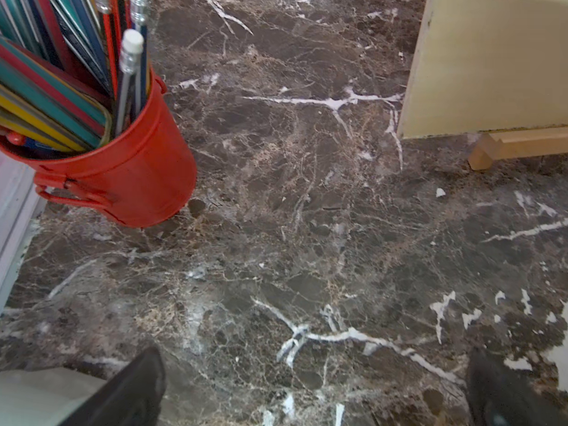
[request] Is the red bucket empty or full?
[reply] Full
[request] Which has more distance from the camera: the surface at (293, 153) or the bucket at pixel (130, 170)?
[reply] The surface at (293, 153)
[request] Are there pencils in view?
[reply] Yes, in the red bucket.
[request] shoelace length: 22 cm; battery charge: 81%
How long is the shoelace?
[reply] 22 cm
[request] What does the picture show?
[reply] A red bucket packed with pencils stands on a dark marbled surface with white veins, with a pale yellowish panel and a piece of wood at the upper right.
